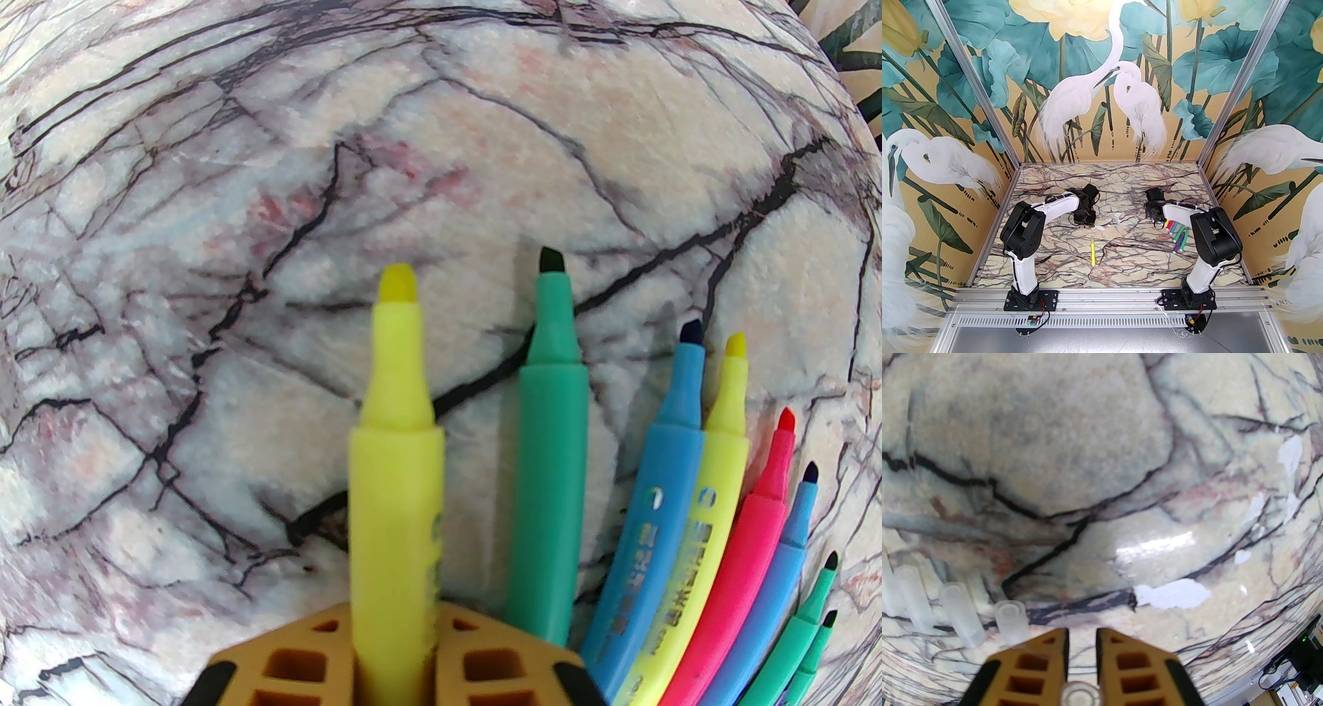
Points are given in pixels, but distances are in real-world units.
the spot at pixel column 72, row 283–the spot at pixel column 151, row 637 distance ... 9.9 cm.
d_depth(the spot at pixel column 455, row 529, the yellow pen at column 397, row 442) ... 3.1 cm.
camera depth of the worktop at column 206, row 276 ... 10.2 cm.
